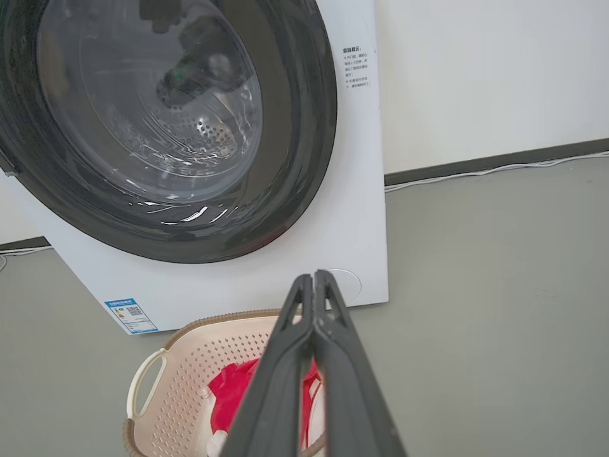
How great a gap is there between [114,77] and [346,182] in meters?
0.387

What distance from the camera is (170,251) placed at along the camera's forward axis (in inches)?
21.53

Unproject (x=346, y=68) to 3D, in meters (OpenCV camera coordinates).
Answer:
(0.058, -0.216, 0.436)

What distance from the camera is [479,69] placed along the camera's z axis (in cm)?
95.8

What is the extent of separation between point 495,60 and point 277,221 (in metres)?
0.900

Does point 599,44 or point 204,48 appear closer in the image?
point 204,48

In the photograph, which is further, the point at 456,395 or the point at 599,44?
the point at 599,44

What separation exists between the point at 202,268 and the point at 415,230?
0.609 meters

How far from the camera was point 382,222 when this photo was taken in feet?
1.918

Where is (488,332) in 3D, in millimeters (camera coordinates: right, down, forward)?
(364, 205, 588)

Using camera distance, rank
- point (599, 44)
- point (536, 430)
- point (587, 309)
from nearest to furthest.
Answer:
point (536, 430)
point (587, 309)
point (599, 44)

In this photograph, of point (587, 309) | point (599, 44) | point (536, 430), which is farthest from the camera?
point (599, 44)

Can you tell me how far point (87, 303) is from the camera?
94.6 centimetres

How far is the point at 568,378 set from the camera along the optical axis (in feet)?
1.577

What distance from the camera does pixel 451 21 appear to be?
2.956ft

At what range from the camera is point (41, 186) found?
0.502 metres

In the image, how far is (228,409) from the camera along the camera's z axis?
1.605 feet

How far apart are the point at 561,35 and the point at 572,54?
74 millimetres

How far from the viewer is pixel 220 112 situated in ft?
1.631

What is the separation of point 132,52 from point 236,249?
1.060ft

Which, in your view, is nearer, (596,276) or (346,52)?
(346,52)

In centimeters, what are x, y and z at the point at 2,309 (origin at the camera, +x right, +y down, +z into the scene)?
(-104.2, 27.7, 102.7)

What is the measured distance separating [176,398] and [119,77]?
521 mm
